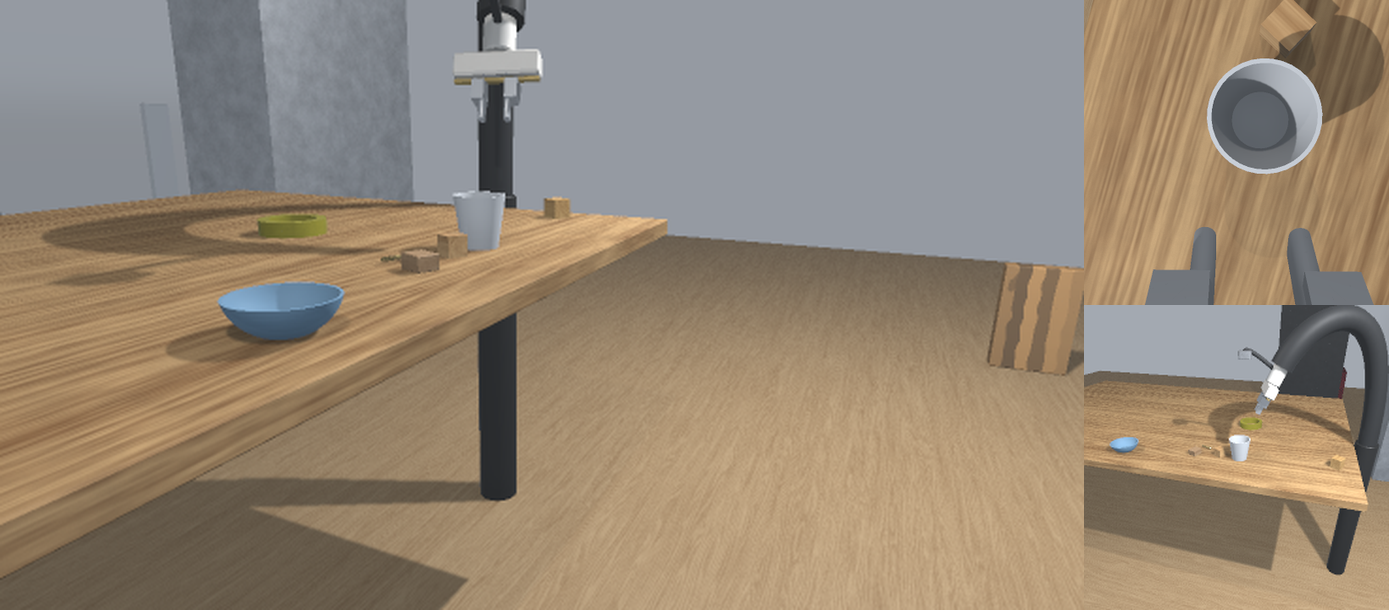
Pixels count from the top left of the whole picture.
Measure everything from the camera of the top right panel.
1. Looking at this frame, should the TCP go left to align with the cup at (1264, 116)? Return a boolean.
False
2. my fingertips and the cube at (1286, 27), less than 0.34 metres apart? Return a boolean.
True
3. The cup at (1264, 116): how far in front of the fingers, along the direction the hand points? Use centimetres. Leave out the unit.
18.5
